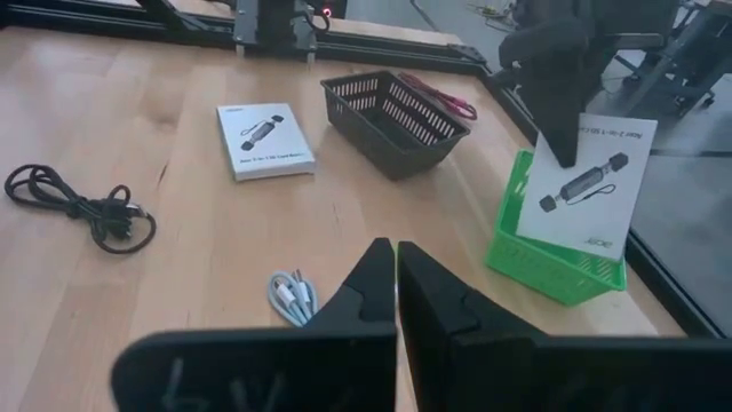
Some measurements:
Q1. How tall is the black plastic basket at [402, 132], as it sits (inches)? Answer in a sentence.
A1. I'd say 2.0 inches.

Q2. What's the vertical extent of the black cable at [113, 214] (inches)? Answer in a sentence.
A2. Its top is 0.8 inches up.

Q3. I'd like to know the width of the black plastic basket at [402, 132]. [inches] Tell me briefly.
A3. roughly 6.2 inches

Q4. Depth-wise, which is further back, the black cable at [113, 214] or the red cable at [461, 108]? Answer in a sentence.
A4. The red cable sits farther back.

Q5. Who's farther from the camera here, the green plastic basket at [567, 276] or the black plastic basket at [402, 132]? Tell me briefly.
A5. The black plastic basket, by depth.

